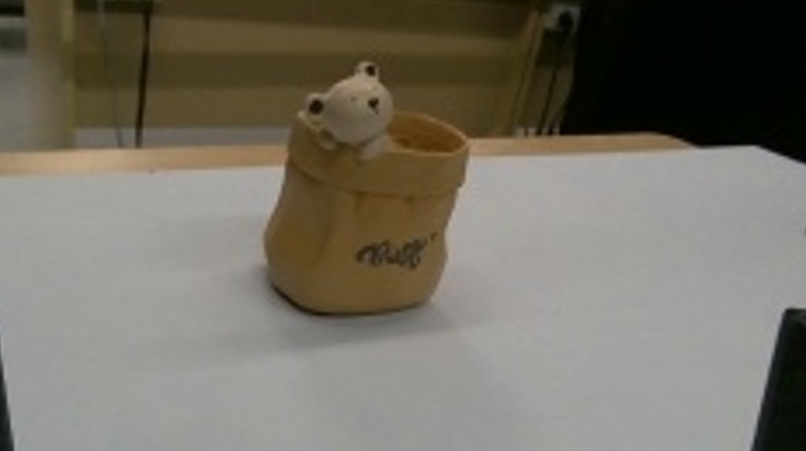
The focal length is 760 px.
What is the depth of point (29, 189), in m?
0.417
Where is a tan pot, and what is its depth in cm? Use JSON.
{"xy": [359, 216], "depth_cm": 31.2}
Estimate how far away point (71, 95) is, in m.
1.593
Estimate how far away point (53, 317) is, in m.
0.307
